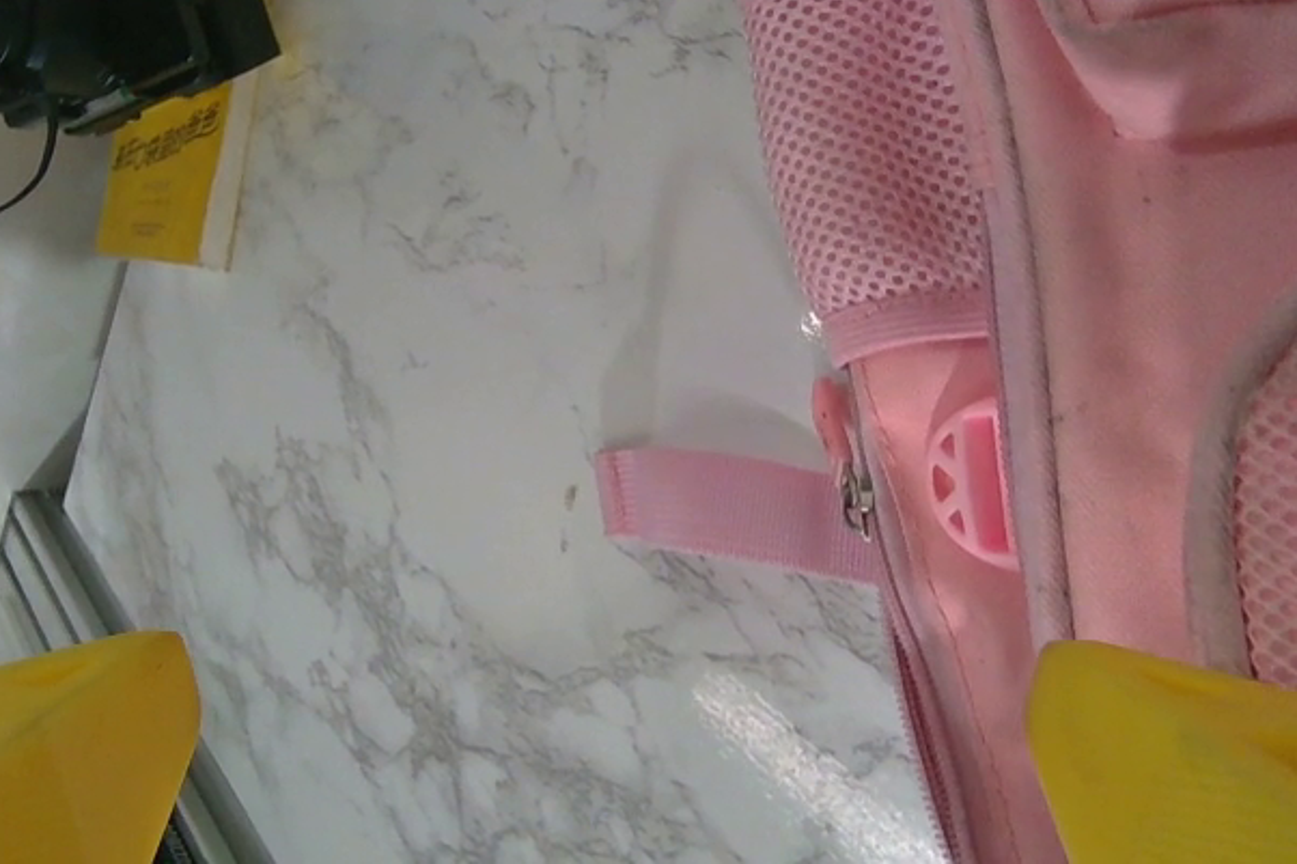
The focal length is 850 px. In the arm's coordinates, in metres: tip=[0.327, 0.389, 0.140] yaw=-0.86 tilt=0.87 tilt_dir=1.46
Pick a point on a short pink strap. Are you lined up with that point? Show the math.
Short pink strap: pixel (740, 522)
Going straight down, the gripper lands at: (927, 600)
Offset right in the picture ≈ -0.054 m
Offset up in the picture ≈ 0.014 m
Picture right, in the arm's axes = (cos(yaw), sin(yaw)) = (cos(-0.86), sin(-0.86)) = (0.652, -0.758)
Picture up, in the arm's axes = (-sin(yaw), cos(yaw)) = (0.758, 0.652)
Move = offset right × picture right + offset up × picture up = -0.054 × (0.652, -0.758) + 0.014 × (0.758, 0.652) = (-0.025, 0.050) m
Goal = tip + move = (0.327, 0.389) + (-0.025, 0.050) = (0.302, 0.439) m
Length of the move = √((-0.025)² + 0.050²) = 0.056 m
Lined up (within 0.02 m)? 0.056 ≥ 0.02, so no
